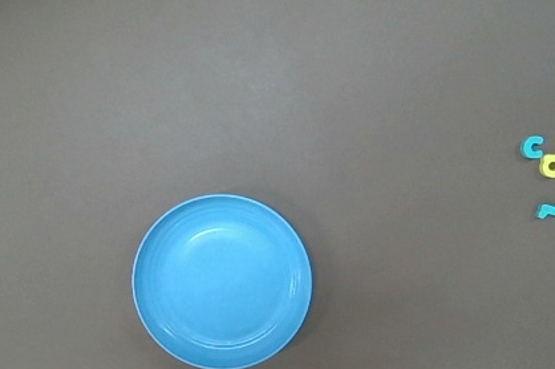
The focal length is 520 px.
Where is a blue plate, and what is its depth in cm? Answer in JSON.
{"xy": [222, 278], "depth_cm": 58.1}
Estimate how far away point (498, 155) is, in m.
0.564
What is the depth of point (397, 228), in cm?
57.6
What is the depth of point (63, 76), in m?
0.565
